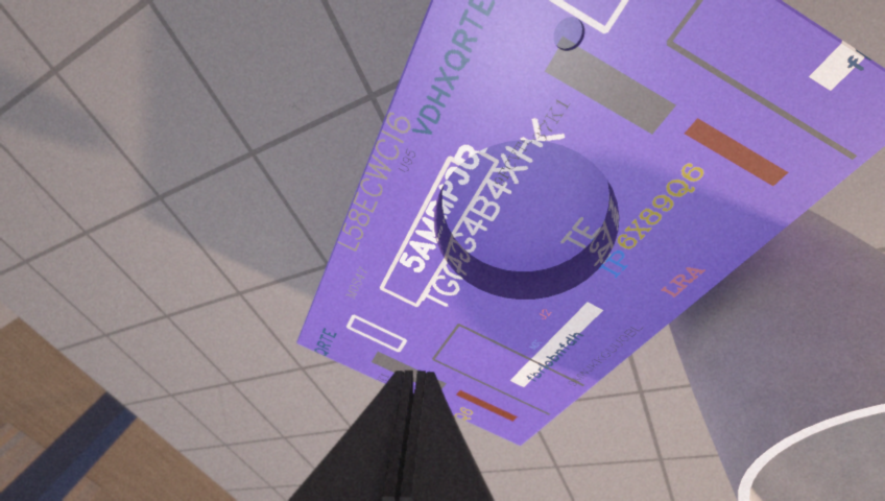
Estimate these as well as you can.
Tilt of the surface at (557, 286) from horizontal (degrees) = 90
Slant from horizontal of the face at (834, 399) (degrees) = 90
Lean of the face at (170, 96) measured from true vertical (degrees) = 90
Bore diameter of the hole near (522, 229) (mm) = 43
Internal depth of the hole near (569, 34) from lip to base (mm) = 4
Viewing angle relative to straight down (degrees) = 34
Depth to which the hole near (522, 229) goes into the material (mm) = 13
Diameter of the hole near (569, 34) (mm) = 5
